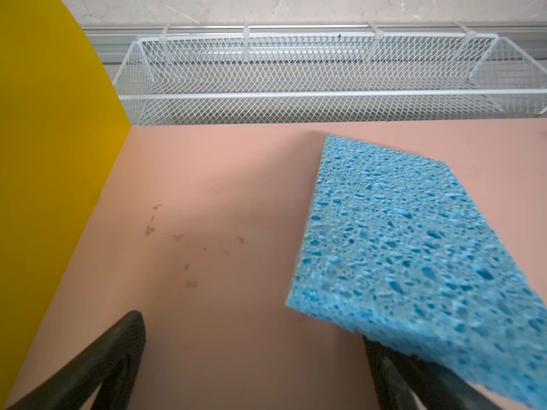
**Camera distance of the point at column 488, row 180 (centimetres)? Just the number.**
16.4

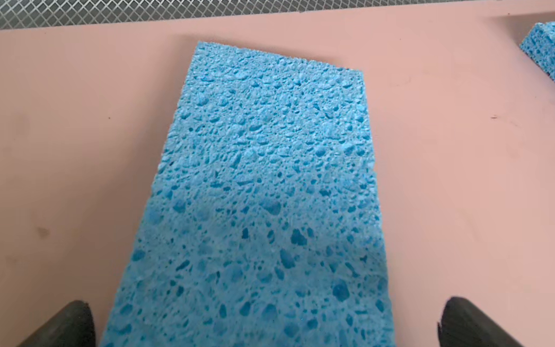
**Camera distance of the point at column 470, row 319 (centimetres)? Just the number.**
8.9

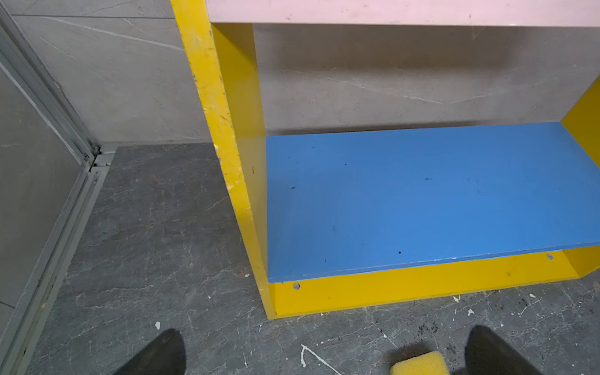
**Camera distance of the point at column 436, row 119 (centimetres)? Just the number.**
64.7

